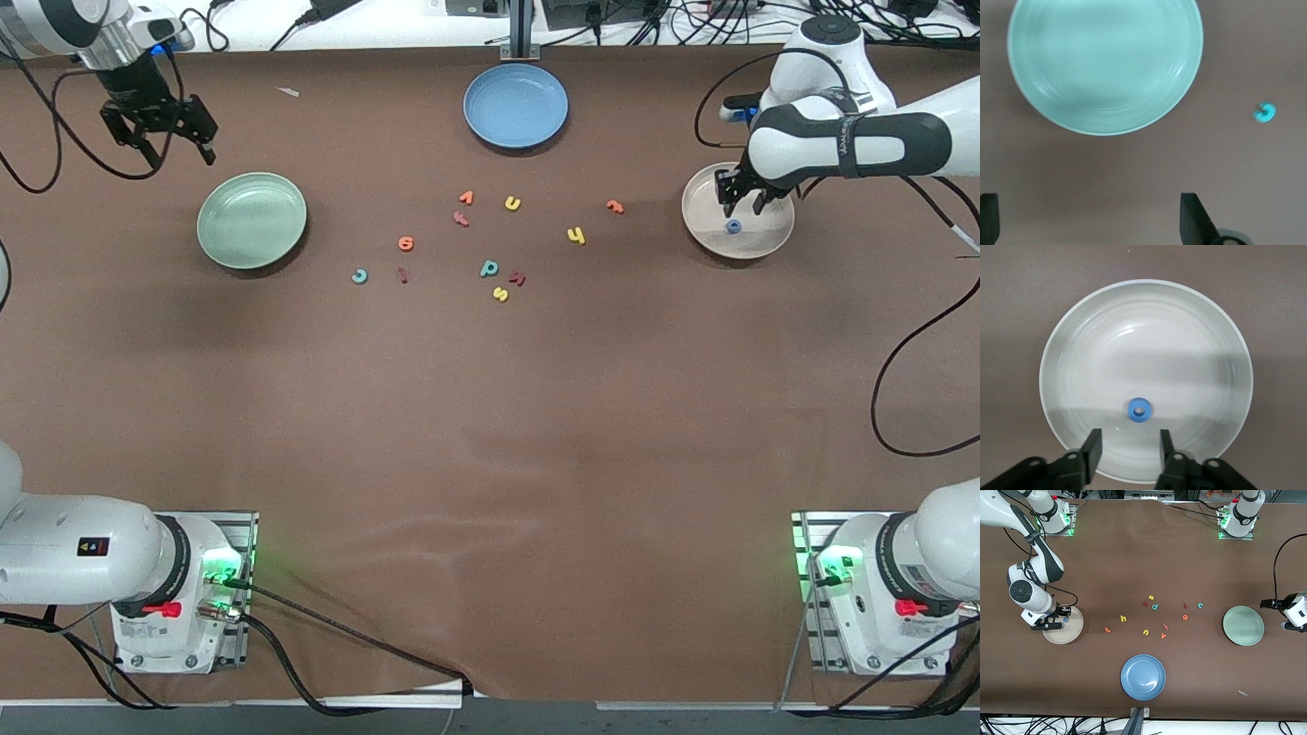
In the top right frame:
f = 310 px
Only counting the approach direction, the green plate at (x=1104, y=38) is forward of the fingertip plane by 179 millimetres.
